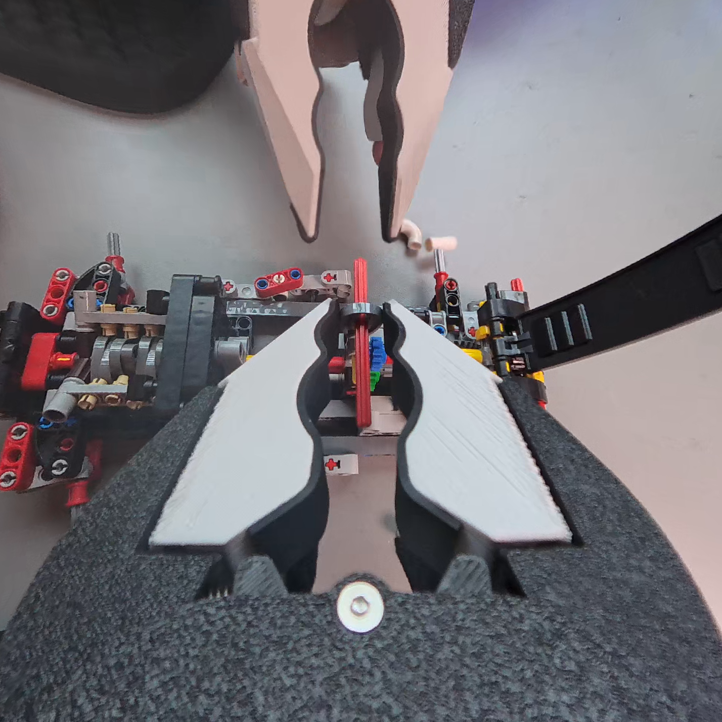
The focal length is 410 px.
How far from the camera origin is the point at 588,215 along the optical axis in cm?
25.4

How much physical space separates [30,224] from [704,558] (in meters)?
0.366

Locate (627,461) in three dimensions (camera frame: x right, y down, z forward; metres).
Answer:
(0.134, 0.050, 0.206)

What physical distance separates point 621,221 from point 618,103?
110 mm

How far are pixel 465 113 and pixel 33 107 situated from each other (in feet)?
0.850

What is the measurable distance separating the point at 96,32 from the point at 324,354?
0.846 feet

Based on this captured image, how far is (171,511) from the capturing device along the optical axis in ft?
0.225

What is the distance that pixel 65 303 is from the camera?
0.167 m

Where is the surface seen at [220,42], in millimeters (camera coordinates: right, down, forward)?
(-86, -197, 243)

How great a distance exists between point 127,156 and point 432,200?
0.572ft

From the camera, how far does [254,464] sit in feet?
0.251

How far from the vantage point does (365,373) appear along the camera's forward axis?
0.447 ft

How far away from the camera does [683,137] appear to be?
0.290 metres

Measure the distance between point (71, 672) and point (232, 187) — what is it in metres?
0.224

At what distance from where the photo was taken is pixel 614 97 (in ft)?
0.962

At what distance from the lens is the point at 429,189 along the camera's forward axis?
24.4cm

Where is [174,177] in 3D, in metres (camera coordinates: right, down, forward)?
(-0.103, -0.102, 0.222)

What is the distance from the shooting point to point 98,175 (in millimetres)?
216
